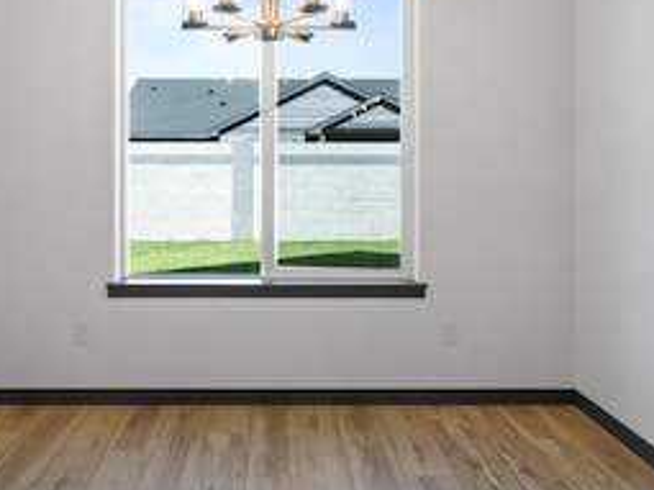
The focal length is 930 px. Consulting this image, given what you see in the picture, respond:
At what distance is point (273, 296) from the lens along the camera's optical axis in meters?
4.51

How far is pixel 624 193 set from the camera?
3.95 metres

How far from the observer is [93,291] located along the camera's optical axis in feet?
14.6

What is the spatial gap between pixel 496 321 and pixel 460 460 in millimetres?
1036

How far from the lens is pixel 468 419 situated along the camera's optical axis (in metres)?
4.33

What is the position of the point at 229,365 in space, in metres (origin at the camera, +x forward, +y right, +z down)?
(4.52, -0.48, 0.58)

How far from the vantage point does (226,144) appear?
4.68 meters

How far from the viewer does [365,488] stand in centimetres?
337

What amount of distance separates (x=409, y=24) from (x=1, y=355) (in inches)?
101

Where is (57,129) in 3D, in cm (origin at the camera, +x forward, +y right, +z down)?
(437, -130, -55)

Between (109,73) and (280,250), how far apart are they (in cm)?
122

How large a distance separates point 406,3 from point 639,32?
1256mm

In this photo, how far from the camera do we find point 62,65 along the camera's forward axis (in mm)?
4348

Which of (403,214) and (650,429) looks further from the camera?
(403,214)

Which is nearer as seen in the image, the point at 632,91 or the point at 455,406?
the point at 632,91

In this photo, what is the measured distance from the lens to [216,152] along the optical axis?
467 cm

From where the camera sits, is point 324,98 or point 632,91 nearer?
point 632,91

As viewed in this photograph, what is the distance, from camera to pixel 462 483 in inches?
136

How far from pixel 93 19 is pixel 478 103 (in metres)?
1.90

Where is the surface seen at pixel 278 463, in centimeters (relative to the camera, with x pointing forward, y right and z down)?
(363, -19, 83)

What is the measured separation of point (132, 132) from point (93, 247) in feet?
2.07
